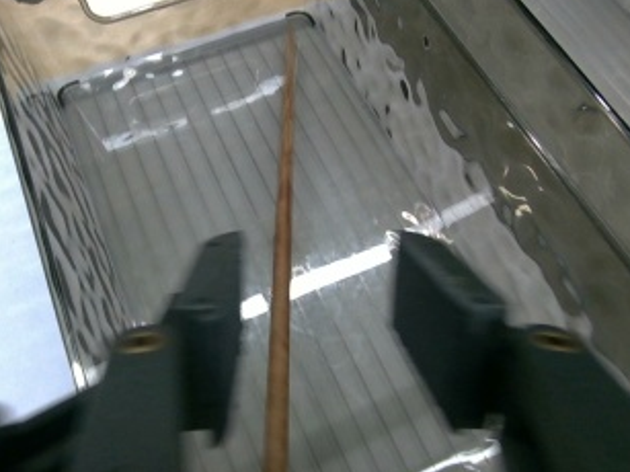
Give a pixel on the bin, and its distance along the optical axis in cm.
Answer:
[54,195], 14.7 cm

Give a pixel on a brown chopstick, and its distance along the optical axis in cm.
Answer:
(284,195), 21.5 cm

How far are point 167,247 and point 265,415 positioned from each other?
0.085 m

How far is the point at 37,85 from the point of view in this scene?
0.192 m

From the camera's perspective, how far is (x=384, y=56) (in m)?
0.206

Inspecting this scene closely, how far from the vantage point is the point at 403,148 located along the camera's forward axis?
0.221 meters

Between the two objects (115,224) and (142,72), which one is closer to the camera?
(115,224)

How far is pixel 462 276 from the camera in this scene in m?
0.085

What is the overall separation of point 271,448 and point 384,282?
84mm

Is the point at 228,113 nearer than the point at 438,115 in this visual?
No

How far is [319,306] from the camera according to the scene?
0.196m

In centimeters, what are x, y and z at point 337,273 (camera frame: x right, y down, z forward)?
(1.0, 1.7, 20.2)

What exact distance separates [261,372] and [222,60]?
0.167 m

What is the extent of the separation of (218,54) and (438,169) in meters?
0.136

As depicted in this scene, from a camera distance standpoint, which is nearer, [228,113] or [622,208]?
[622,208]

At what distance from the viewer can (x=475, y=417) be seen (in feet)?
0.259

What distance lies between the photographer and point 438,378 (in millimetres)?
85

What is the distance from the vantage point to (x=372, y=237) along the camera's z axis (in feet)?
0.691

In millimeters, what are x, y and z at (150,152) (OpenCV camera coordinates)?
(-82, -41, 216)
